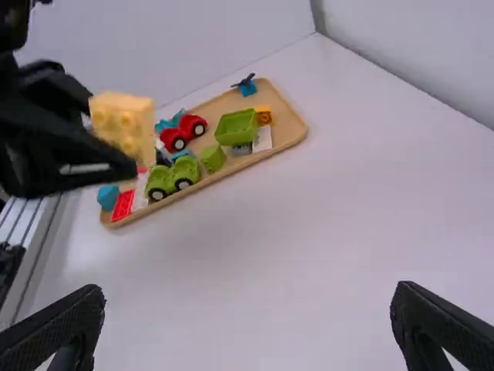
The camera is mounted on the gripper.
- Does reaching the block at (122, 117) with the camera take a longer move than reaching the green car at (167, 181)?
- No.
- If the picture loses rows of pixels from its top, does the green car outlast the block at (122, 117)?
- Yes.
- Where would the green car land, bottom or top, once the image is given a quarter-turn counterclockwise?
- Bottom.
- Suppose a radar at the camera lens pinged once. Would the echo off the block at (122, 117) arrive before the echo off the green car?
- Yes.
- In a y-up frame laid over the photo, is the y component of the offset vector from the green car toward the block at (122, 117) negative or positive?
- Positive.
